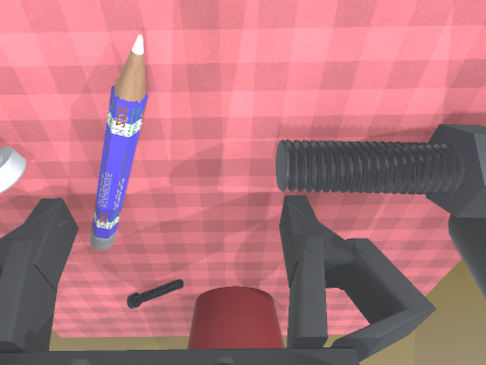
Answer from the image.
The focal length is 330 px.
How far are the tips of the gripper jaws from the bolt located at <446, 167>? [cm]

Roughly 8.9 centimetres.

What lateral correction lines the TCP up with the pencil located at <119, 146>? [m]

That's 0.013 metres left.

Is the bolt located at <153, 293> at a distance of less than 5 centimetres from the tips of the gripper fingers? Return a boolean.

False

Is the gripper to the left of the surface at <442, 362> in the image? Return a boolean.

True

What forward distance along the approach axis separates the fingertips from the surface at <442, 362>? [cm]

I'd say 1.1 centimetres.

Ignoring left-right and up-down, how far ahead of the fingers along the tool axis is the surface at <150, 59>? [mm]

Roughly 6 millimetres.

